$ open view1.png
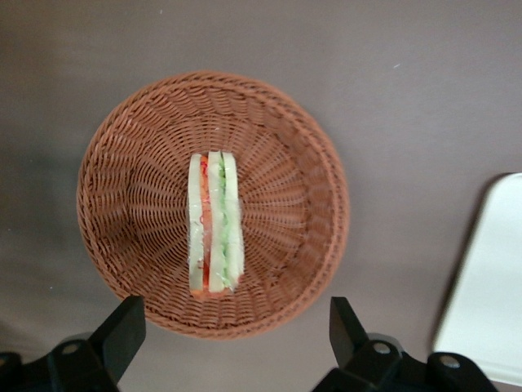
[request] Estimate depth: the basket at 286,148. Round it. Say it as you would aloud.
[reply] Thirty-six centimetres
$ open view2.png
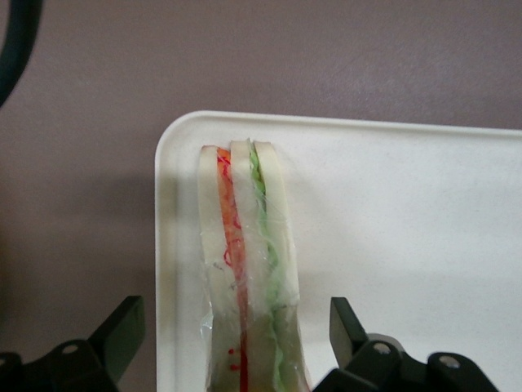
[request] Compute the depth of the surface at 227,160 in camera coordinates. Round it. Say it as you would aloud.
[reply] Twenty centimetres
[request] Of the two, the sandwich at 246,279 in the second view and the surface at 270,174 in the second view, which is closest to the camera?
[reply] The sandwich at 246,279 in the second view
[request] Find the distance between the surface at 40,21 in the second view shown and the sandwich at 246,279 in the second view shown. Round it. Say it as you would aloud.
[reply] Twenty-two centimetres
